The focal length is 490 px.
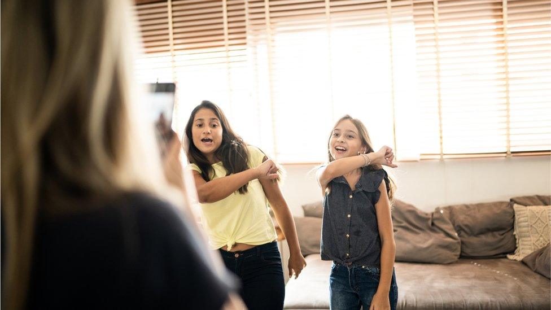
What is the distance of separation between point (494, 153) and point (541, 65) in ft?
2.29

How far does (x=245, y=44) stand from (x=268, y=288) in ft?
7.57

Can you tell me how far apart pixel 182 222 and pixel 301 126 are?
11.0 feet

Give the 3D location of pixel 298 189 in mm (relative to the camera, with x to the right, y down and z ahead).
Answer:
(183, 276, 3912)

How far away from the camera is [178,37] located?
392cm

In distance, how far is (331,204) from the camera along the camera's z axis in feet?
7.16

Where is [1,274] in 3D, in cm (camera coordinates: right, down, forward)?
(-26, 11, 46)

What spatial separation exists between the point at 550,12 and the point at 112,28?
374cm

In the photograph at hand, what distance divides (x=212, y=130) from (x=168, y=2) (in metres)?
2.11

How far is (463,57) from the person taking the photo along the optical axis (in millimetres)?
3557

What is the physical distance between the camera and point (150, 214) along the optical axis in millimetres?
474

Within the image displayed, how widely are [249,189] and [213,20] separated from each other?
2.12 m

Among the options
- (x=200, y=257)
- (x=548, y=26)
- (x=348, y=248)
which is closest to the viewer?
(x=200, y=257)

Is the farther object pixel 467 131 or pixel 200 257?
pixel 467 131

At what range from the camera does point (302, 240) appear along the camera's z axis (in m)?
3.54

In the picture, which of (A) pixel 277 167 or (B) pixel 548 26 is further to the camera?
(B) pixel 548 26

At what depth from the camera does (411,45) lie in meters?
3.62

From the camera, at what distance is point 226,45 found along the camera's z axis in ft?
12.6

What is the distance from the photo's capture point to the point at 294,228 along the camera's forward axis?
227 centimetres

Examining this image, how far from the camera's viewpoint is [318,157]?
381cm

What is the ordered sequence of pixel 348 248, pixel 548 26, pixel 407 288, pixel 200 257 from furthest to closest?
pixel 548 26
pixel 407 288
pixel 348 248
pixel 200 257

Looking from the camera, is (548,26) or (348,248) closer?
(348,248)

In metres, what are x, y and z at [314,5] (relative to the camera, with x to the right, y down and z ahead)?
(0.29, -1.13, 3.71)
